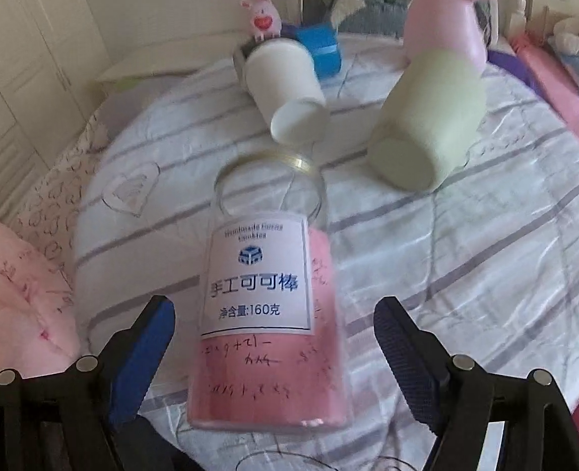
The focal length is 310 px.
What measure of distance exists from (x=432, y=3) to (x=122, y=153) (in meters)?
0.399

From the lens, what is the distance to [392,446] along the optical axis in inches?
4.76

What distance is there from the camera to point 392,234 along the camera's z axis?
195mm

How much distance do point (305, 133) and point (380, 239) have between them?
117mm

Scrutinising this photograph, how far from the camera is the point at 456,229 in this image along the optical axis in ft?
0.618

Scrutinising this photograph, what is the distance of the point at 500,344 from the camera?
13.7 cm

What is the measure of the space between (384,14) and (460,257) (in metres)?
0.870

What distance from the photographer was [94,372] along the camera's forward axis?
0.219 ft

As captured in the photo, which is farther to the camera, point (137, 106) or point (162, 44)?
point (162, 44)

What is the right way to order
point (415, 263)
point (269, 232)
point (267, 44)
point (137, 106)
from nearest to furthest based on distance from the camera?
1. point (269, 232)
2. point (415, 263)
3. point (267, 44)
4. point (137, 106)

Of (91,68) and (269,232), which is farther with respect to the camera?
(91,68)

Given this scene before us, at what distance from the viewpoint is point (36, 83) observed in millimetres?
1164

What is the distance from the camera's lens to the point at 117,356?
74 millimetres

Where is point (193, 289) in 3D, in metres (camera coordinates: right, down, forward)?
(-0.060, 0.034, 0.189)

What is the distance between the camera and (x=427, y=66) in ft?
0.647

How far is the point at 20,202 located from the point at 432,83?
198.6cm

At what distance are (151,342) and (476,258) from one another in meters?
0.184

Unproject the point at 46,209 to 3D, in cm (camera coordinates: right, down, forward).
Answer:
(-95.8, -9.3, 95.3)

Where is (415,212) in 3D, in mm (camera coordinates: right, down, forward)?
(88, -15, 204)

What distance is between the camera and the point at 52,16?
1057 mm

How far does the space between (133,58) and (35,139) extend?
0.753 metres

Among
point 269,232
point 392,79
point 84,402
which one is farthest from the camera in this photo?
point 392,79
